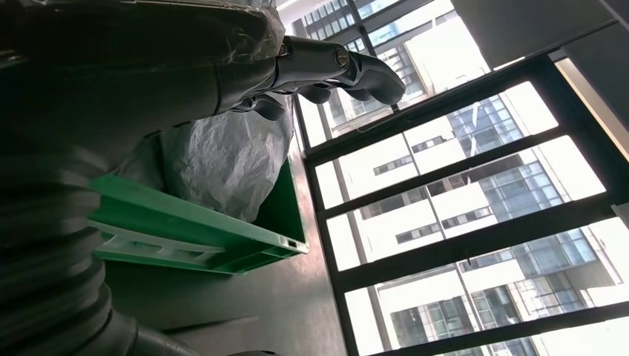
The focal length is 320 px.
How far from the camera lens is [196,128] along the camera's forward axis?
0.300m

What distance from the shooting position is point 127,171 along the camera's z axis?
29.4cm
